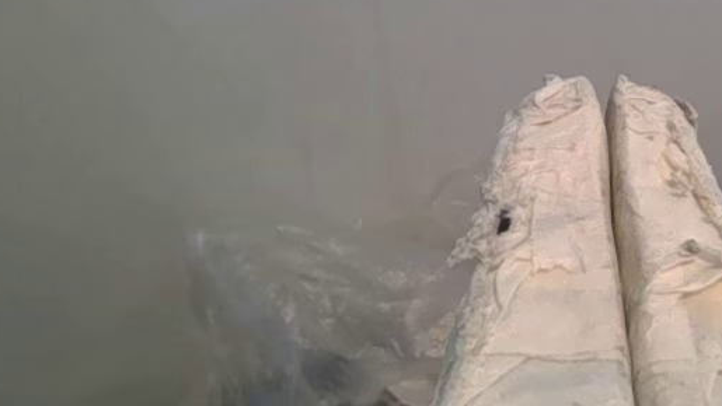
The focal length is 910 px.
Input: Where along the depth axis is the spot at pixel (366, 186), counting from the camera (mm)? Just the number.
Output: 818
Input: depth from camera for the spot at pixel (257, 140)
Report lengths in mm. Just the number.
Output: 756
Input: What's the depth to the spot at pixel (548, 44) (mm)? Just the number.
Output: 773
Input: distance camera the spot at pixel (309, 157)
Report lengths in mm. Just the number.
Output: 781
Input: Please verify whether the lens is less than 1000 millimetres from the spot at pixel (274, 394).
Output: Yep
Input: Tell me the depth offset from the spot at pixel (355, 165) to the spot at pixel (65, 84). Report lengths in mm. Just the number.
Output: -117
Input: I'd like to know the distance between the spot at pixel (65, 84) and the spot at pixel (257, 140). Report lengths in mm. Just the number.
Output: 148
